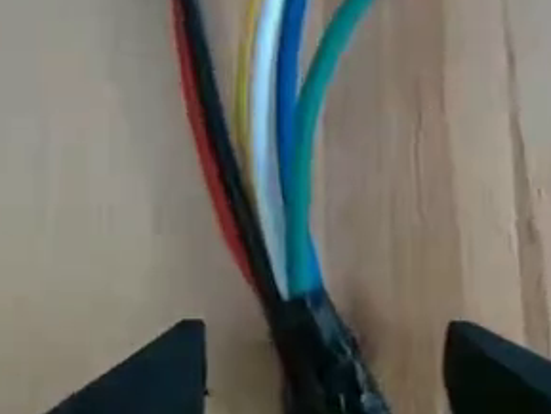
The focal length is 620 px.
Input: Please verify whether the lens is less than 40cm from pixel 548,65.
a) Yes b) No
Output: a) Yes
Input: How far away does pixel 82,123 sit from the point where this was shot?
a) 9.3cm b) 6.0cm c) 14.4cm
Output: c) 14.4cm
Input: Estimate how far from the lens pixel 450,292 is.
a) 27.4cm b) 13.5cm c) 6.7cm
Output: b) 13.5cm
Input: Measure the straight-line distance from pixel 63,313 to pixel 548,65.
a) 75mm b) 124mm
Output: b) 124mm
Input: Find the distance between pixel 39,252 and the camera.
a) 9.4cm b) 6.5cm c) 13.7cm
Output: c) 13.7cm
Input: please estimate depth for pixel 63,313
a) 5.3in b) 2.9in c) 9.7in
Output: a) 5.3in
